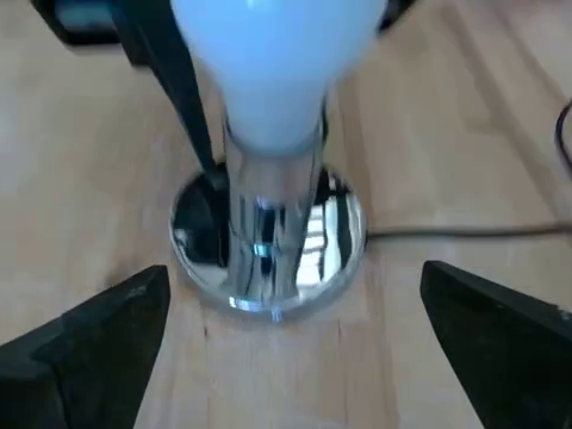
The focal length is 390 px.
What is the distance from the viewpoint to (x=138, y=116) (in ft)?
0.84

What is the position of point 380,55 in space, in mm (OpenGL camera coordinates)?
(76, 129, -320)

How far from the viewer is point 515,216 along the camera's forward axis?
0.23m

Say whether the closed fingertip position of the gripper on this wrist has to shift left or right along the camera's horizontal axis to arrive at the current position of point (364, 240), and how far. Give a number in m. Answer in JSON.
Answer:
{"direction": "right", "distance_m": 0.035}

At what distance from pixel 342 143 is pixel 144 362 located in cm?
19.7

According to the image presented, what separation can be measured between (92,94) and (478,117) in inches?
10.68

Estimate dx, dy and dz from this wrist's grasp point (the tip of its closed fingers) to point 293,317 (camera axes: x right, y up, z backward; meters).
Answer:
(-0.001, -0.029, -0.072)

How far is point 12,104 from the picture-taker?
257mm

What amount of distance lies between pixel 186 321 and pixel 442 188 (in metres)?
0.16

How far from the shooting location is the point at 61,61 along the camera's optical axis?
0.29m

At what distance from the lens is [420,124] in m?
0.27

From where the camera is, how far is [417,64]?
1.035ft

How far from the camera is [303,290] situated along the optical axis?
0.574ft

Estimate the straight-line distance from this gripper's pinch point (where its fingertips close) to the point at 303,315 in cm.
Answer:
7.9

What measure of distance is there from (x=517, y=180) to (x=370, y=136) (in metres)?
0.09

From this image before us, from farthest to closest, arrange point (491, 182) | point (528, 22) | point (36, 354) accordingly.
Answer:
1. point (528, 22)
2. point (491, 182)
3. point (36, 354)

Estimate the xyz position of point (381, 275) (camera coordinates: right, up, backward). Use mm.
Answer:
(48, -31, -199)

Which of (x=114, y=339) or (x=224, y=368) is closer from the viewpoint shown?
(x=114, y=339)

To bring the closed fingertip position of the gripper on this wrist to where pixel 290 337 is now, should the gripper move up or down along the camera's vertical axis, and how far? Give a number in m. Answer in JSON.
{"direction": "down", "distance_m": 0.037}

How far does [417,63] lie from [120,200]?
24.8 centimetres

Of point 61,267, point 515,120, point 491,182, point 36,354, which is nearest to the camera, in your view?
point 36,354

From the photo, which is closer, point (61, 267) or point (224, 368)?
point (224, 368)

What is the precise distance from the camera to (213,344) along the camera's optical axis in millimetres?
171

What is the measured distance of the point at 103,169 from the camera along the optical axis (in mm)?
227

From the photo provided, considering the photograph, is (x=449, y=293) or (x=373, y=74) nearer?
(x=449, y=293)

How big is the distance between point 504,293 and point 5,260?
8.40 inches

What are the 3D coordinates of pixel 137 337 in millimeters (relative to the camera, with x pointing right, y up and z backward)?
(-32, -27, -83)
